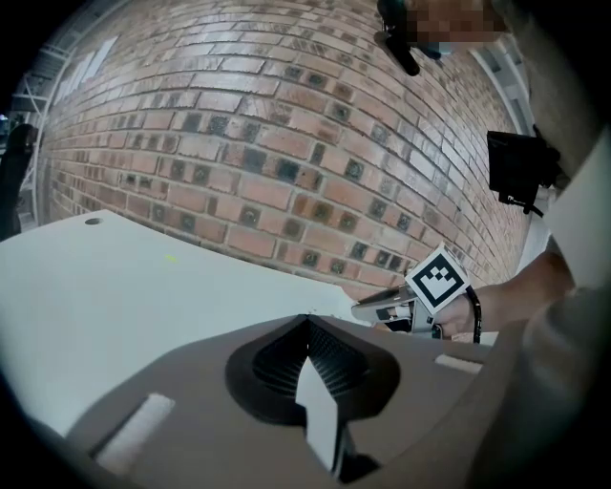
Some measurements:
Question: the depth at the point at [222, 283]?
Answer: The camera is 233mm from the point at [222, 283].

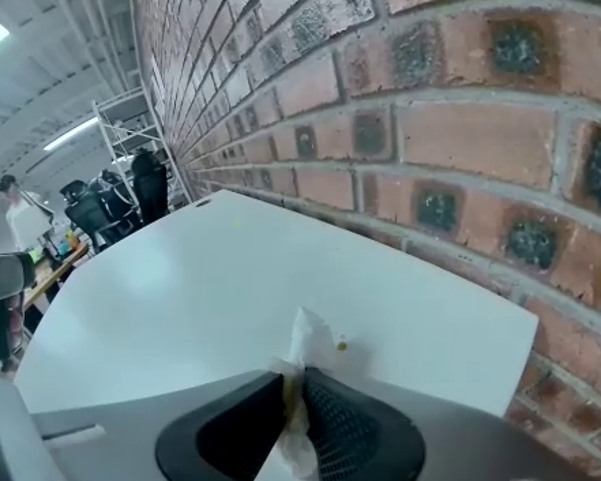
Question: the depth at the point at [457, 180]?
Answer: The camera is 133mm from the point at [457, 180].

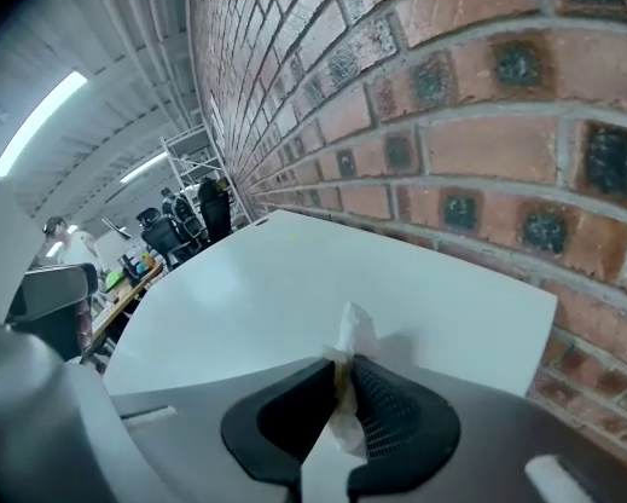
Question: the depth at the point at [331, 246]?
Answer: The camera is 286mm from the point at [331, 246].

